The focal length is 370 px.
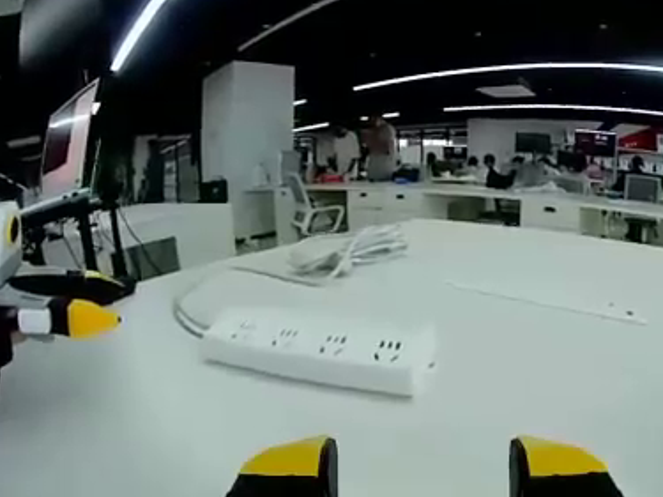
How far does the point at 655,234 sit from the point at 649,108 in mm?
1961

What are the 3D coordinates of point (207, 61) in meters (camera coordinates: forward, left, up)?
(4.591, 1.867, 2.597)

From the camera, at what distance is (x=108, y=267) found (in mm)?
1738

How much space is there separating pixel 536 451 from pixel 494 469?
0.124m

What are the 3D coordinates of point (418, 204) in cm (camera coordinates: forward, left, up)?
(279.9, -65.4, 34.4)

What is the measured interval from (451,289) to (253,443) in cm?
34.8

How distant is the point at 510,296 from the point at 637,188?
3817mm

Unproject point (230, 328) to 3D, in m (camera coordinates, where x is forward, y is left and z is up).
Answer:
(0.331, 0.095, -0.070)

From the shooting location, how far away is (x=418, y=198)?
279.8 centimetres

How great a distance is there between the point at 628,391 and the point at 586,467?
8.67 inches

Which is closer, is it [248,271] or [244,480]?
[244,480]

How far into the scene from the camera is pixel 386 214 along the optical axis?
298.0cm

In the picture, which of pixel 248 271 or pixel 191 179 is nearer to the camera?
pixel 248 271

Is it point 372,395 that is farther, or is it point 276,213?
point 276,213

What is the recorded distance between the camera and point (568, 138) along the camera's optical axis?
4333 mm

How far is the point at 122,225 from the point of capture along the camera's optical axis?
182.5 cm

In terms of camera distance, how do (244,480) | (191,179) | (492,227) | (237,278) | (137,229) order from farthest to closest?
(191,179) > (137,229) > (492,227) > (237,278) > (244,480)

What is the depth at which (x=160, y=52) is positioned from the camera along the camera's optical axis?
4035mm

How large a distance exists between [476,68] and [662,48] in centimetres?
244.2

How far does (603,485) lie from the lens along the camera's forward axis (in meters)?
0.051

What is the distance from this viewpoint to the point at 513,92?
14.750 feet

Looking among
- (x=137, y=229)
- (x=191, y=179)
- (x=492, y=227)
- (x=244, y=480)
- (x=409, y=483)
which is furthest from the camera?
(x=191, y=179)

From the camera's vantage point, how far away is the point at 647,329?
0.280 metres
